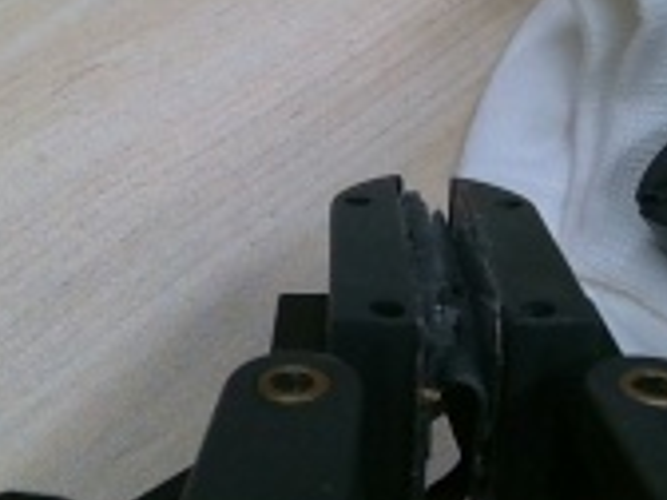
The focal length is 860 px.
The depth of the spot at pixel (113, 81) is 14.2 centimeters.
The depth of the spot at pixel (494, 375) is 6.5 centimeters.
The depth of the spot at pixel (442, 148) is 14.4 centimeters.
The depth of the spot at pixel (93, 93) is 14.1 centimeters.
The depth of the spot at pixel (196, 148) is 13.8 centimeters.
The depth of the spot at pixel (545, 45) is 15.1 centimeters.
